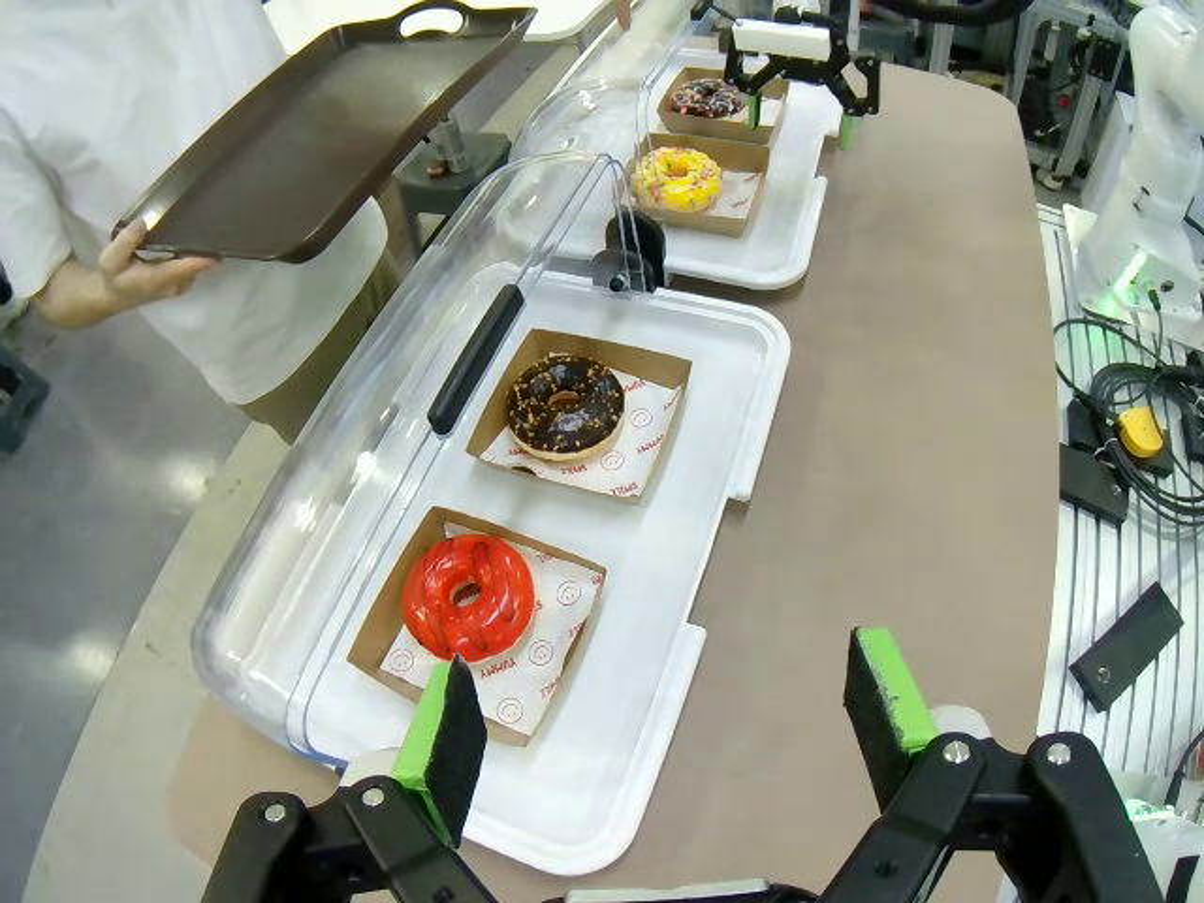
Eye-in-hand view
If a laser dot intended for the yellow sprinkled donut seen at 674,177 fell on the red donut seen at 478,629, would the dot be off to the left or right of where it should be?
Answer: Left
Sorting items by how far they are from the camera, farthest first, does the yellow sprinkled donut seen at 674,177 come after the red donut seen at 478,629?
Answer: No
